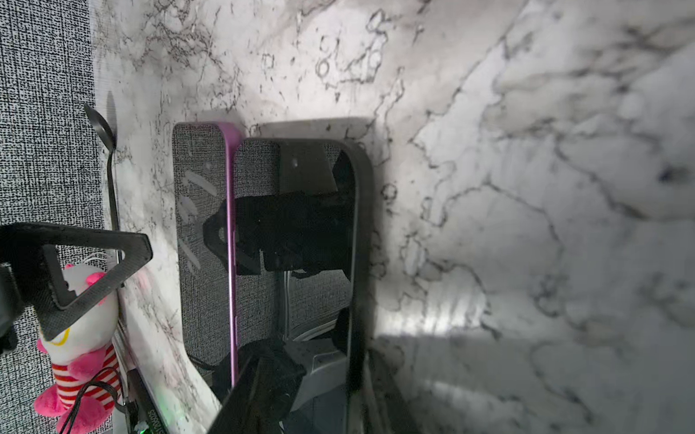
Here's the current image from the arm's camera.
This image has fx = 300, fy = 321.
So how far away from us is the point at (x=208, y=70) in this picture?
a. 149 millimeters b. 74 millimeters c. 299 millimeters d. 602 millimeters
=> a.
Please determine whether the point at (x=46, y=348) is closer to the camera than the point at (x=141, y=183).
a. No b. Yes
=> a.
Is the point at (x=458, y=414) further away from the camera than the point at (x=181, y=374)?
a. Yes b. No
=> b.
